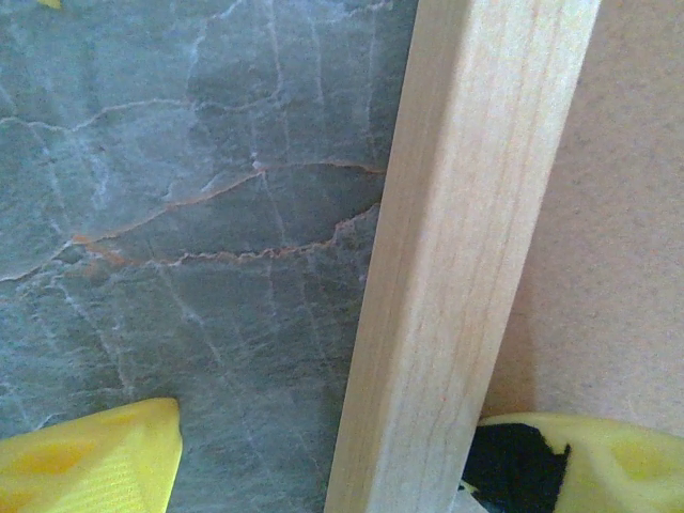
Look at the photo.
- planar gripper move to the pale wooden rail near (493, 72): 2.3 centimeters right, 7.0 centimeters up.
